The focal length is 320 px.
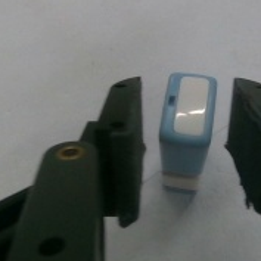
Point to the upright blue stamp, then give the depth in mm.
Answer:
(188, 130), 84 mm

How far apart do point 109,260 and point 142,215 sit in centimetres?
2.2

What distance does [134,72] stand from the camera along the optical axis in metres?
0.16

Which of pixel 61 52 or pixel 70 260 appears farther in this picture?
pixel 61 52

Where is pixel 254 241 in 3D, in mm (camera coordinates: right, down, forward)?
(51, 45, 125)

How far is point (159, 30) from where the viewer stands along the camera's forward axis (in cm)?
17.1

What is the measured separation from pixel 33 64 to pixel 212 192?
0.11 metres

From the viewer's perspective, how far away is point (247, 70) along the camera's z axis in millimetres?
156

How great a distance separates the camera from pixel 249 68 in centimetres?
15.6

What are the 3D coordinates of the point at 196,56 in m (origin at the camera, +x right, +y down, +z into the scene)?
(0.034, -0.038, 0.162)

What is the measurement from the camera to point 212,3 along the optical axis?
0.17m

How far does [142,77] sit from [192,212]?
7.0 centimetres

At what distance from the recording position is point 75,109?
0.516ft

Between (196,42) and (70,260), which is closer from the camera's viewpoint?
(70,260)

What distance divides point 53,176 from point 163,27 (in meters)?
0.13

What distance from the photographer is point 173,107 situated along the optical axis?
0.284 ft

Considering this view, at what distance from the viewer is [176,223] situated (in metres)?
0.13

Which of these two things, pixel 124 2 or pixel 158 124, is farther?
pixel 124 2
